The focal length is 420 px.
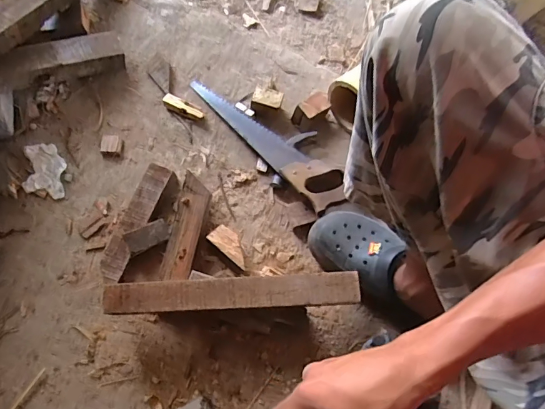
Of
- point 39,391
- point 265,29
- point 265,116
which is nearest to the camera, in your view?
point 39,391

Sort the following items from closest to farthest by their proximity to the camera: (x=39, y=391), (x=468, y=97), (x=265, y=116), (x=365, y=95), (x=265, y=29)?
(x=468, y=97)
(x=365, y=95)
(x=39, y=391)
(x=265, y=116)
(x=265, y=29)

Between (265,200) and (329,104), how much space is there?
8.81 inches

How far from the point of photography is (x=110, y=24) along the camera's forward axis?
965mm

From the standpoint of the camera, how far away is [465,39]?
359mm

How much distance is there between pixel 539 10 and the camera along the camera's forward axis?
99.7cm

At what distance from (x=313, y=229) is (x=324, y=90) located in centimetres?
32.6

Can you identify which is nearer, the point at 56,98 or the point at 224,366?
the point at 224,366

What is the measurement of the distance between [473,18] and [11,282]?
2.662ft

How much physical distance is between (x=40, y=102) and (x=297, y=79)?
0.551 metres

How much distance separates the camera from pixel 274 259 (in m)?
0.770

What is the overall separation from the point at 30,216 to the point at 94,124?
0.232 meters

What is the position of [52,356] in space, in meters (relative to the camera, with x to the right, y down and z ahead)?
(-0.397, 0.275, 0.704)

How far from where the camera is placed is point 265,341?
2.374 ft

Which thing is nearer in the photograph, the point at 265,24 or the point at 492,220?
the point at 492,220

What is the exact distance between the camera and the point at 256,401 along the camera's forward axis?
684 mm

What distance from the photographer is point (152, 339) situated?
28.69 inches

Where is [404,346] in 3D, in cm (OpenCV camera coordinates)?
(10.1, 11.0, 32.7)

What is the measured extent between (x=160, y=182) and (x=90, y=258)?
0.200m

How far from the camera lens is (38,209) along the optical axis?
0.800 meters

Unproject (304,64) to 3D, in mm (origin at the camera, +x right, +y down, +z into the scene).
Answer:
(65, -294, 945)

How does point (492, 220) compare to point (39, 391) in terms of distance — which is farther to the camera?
point (39, 391)

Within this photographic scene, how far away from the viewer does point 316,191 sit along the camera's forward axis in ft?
2.599
